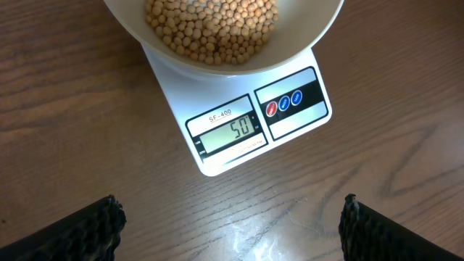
In this wrist-cam shot, is the bowl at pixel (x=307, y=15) on the left or the right side of the fingers?
A) left B) right
B
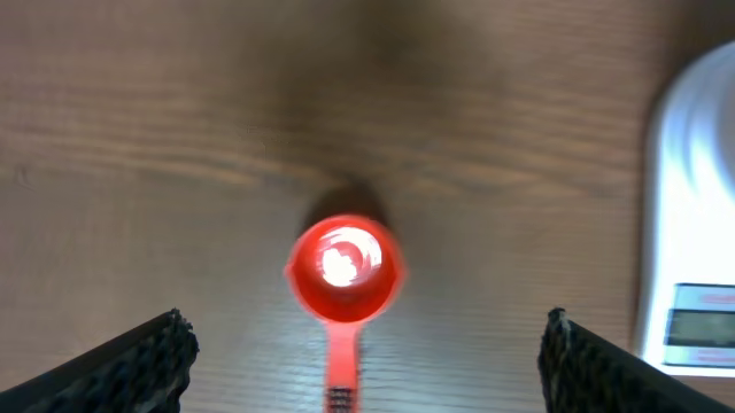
In this wrist-cam shot, is the scale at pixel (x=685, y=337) on the left or the right side of the fingers?
A) left B) right
B
